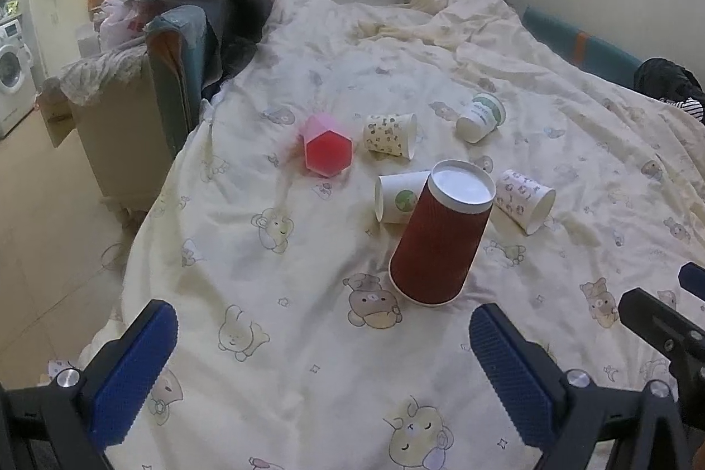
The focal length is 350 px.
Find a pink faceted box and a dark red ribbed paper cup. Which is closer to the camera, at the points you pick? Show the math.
Pink faceted box: at (327, 143), depth: about 44.2 cm
Dark red ribbed paper cup: at (433, 257), depth: about 28.2 cm
Compare the depths: 28.2 < 44.2
Answer: dark red ribbed paper cup
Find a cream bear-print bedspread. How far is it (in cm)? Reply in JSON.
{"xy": [319, 403], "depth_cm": 21.4}
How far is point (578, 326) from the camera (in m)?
0.273
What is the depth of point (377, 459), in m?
0.181
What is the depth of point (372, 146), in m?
0.503
